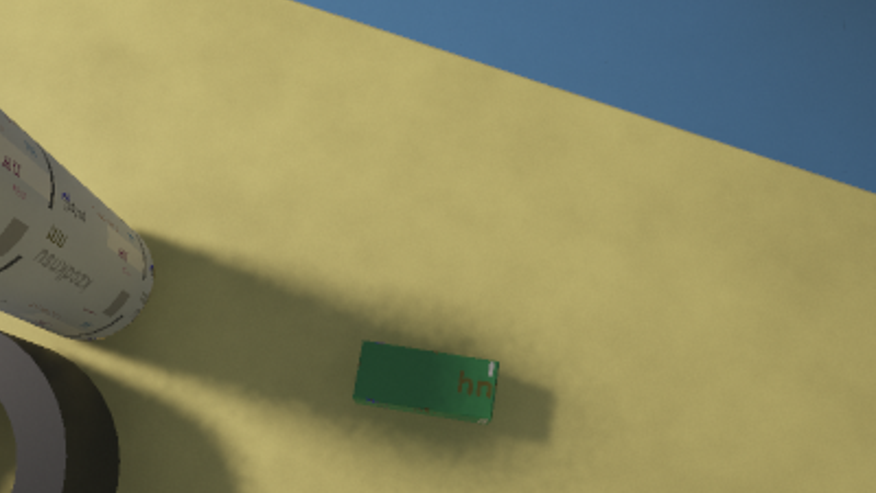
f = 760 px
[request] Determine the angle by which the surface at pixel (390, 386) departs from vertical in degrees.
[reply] 90
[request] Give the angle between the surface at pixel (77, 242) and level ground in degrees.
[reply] 90
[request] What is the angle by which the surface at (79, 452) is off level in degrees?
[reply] 90
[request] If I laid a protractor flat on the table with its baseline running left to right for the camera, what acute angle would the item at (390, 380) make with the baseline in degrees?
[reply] 9
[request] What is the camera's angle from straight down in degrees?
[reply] 18
